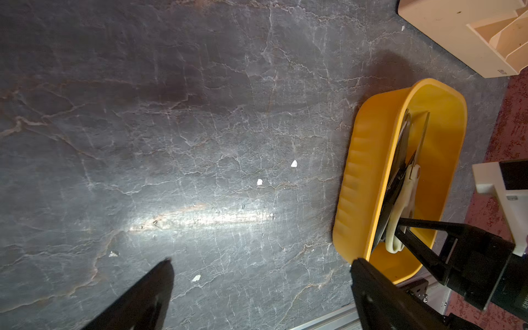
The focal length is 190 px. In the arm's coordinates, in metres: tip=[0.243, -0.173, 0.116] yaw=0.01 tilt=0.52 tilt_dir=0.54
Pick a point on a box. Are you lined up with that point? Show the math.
Box: at (359, 171)
Where the gripper would land: (215, 196)
Error right in the picture ≈ 0.170 m
Error up in the picture ≈ 0.011 m
Picture right, in the arm's axes = (cos(yaw), sin(yaw)) = (cos(0.01), sin(0.01)) = (1.000, 0.010)
Picture up, in the arm's axes = (-sin(yaw), cos(yaw)) = (-0.010, 1.000)
Move = error right × picture right + error up × picture up = 0.170 × (1.000, 0.010) + 0.011 × (-0.010, 1.000) = (0.170, 0.013) m
Goal = tip + move = (0.243, -0.173) + (0.170, 0.013) = (0.413, -0.160) m
Length of the move = √(0.170² + 0.013²) = 0.170 m
Lined up (within 0.02 m)? 0.170 ≥ 0.02, so no
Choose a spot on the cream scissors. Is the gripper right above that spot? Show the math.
Cream scissors: at (406, 200)
Where the gripper would land: (215, 196)
Error right in the picture ≈ 0.253 m
Error up in the picture ≈ -0.034 m
Picture right, in the arm's axes = (cos(yaw), sin(yaw)) = (cos(0.01), sin(0.01)) = (1.000, 0.010)
Picture up, in the arm's axes = (-sin(yaw), cos(yaw)) = (-0.010, 1.000)
Move = error right × picture right + error up × picture up = 0.253 × (1.000, 0.010) + (-0.034) × (-0.010, 1.000) = (0.253, -0.031) m
Goal = tip + move = (0.243, -0.173) + (0.253, -0.031) = (0.496, -0.204) m
Length of the move = √(0.253² + (-0.031)²) = 0.255 m
Lined up (within 0.02 m)? 0.255 ≥ 0.02, so no
